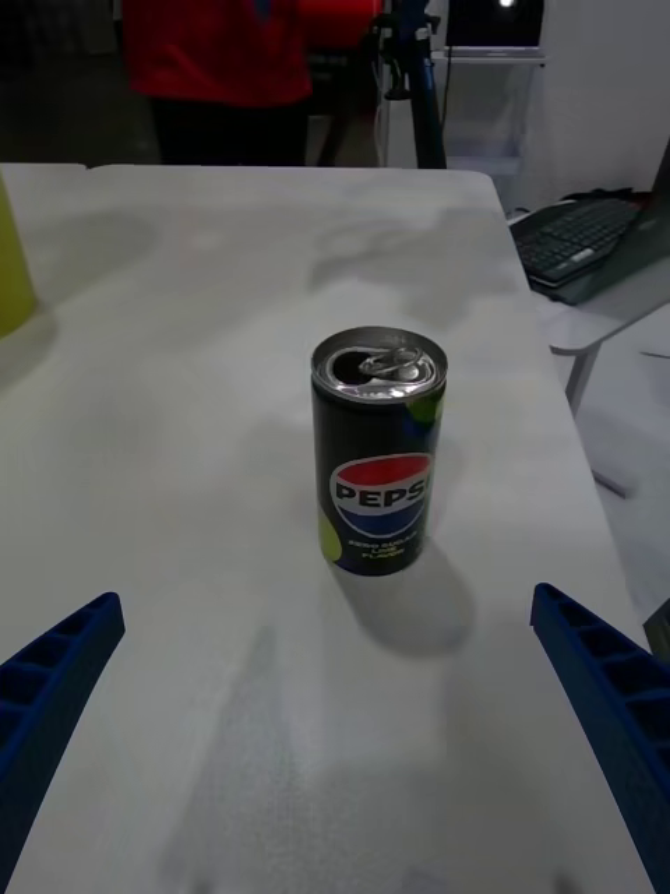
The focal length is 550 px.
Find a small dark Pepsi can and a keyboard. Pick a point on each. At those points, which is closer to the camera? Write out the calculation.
Small dark Pepsi can: at (377, 449), depth ≈ 20.4 cm
Keyboard: at (586, 240), depth ≈ 93.3 cm
Compare the depths: 20.4 < 93.3
Answer: small dark Pepsi can
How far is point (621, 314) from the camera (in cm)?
80.7
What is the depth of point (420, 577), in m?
0.258
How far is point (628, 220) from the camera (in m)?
1.004
